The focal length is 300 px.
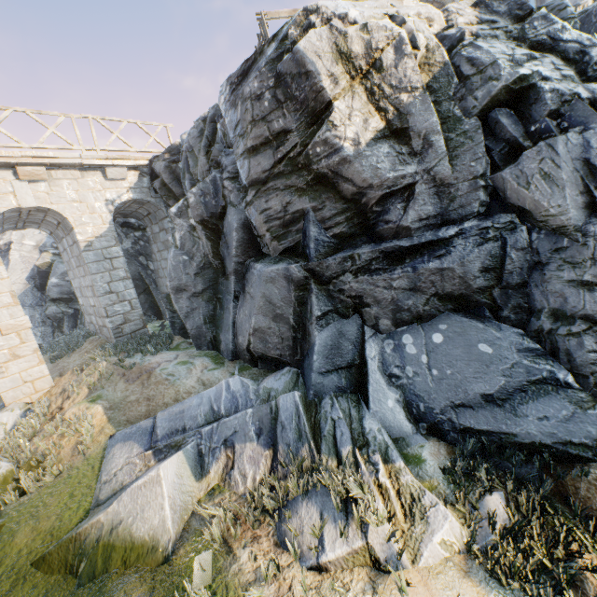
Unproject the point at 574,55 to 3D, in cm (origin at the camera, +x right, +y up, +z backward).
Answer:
(477, 420, -516)

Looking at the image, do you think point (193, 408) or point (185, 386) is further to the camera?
point (185, 386)

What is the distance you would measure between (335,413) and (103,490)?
13.3 ft

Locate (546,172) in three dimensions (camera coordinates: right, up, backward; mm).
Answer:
(3753, 1915, -4523)

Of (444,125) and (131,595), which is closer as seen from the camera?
(131,595)

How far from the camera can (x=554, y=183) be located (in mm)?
4480

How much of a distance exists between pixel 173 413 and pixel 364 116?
6.95 meters

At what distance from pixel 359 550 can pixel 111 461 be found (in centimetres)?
467

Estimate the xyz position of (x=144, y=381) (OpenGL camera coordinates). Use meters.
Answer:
(-4.03, -2.18, -7.80)

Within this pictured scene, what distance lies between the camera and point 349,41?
5.32 meters

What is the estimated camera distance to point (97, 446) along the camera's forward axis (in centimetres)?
609

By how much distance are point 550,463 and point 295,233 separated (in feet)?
18.4

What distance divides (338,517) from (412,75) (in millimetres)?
6863

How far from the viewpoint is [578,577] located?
112 inches

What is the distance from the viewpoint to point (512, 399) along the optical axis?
4484mm

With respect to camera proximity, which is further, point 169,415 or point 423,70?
point 169,415

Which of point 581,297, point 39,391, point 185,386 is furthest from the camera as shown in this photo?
point 39,391

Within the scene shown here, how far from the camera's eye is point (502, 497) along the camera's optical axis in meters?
3.74

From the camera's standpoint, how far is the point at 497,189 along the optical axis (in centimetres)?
525

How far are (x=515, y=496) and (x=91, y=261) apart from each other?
1177cm

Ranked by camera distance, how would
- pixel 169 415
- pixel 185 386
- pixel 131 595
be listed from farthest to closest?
pixel 185 386 > pixel 169 415 > pixel 131 595

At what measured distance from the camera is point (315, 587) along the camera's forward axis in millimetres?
3020

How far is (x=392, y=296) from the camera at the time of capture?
582cm
